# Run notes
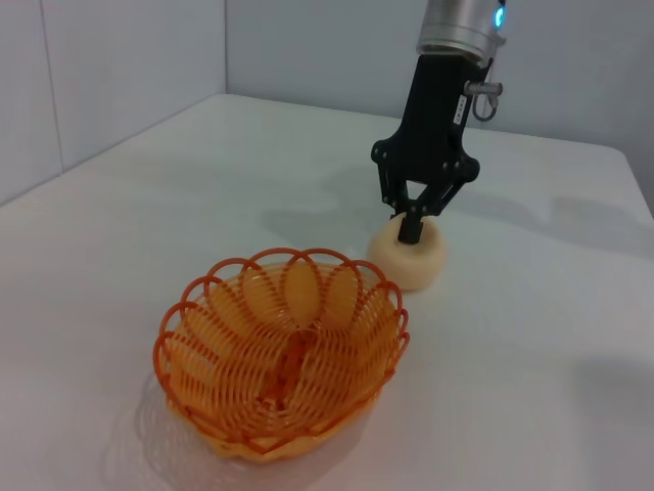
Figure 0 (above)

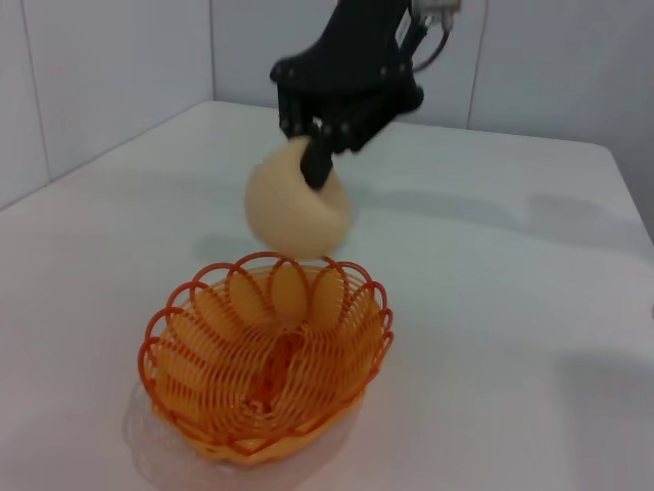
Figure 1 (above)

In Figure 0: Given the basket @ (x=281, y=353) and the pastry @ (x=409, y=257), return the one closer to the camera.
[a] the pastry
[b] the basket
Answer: [b]
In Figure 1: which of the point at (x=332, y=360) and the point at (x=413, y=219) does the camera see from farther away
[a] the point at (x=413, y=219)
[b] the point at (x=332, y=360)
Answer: [a]
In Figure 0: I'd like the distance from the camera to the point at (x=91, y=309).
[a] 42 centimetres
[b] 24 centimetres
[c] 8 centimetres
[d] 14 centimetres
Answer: [a]
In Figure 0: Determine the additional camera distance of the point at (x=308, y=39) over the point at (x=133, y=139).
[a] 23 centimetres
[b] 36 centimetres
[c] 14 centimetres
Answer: [c]
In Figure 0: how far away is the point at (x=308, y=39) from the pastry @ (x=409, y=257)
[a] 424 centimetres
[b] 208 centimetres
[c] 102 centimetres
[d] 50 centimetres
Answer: [d]
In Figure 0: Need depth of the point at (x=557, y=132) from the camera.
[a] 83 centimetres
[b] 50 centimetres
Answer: [a]
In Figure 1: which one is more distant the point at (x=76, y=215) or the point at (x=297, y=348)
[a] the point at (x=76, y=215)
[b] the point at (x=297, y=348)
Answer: [a]
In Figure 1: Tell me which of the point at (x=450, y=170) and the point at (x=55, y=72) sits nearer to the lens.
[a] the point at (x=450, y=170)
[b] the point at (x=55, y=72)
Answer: [b]
